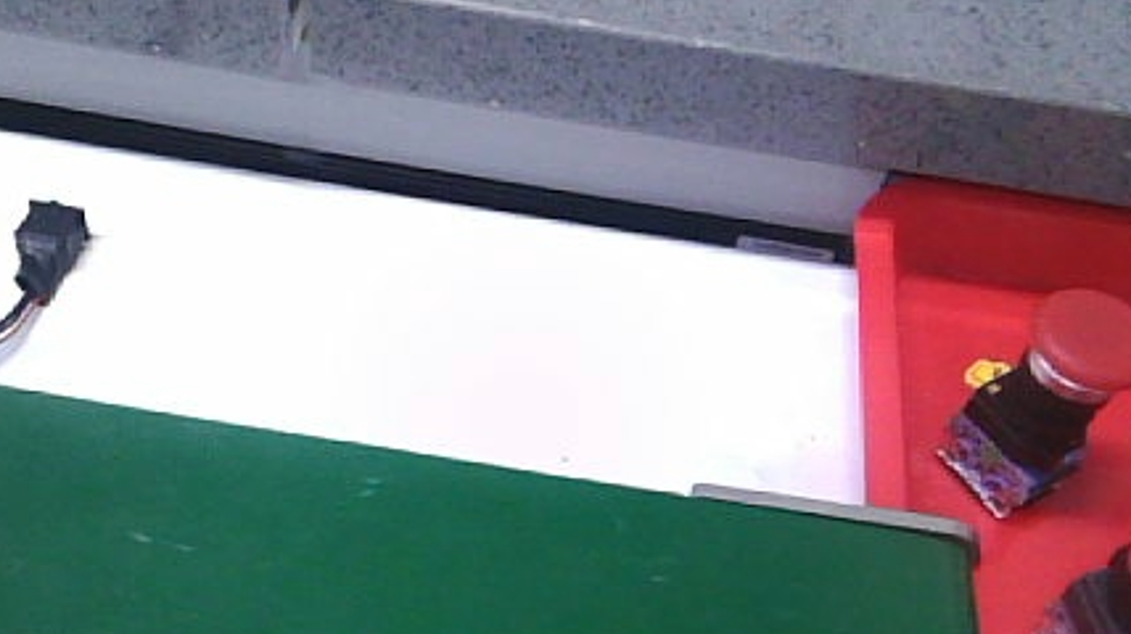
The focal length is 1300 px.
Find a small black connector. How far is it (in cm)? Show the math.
Position in the image: (51, 236)
Edge pixels: (24, 290), (65, 208)
Span in pixels = √((65 - 24)² + (290 - 208)²) = 92 px
Actual span ≈ 3.5 cm
Depth = focal length × actual span / span in pixels = 1300 × 3.5 / 92 = 49.5 cm
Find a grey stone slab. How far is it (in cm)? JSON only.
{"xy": [1071, 11], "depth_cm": 46.5}
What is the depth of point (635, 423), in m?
0.458
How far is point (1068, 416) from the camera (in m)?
0.400
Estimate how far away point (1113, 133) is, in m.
0.437
